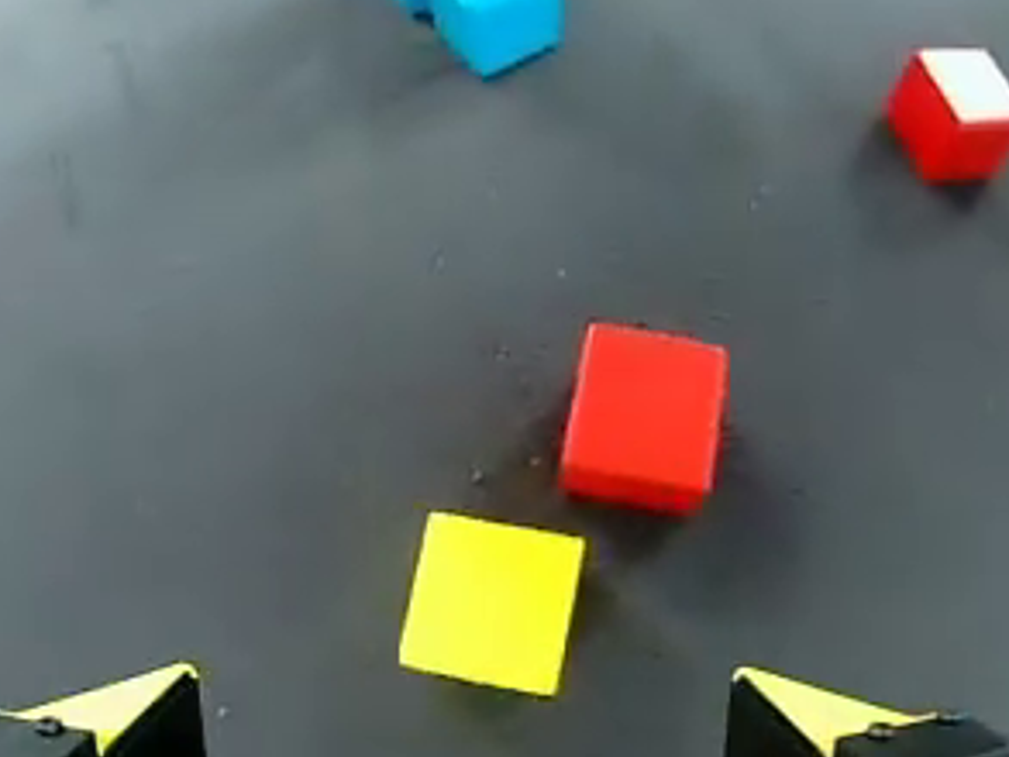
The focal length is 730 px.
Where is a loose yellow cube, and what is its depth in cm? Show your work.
Position in the image: (497, 603)
Opposite edges: (410, 586), (568, 619)
Span in the image = √((568 − 410)² + (619 − 586)²) = 161 px
Physical span ≈ 3.1 cm
Distance from the camera = focal length × physical span / span in the image = 730 × 3.1 / 161 = 14.1 cm
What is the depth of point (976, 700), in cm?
13.6
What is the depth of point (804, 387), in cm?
16.7
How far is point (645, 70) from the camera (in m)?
0.203
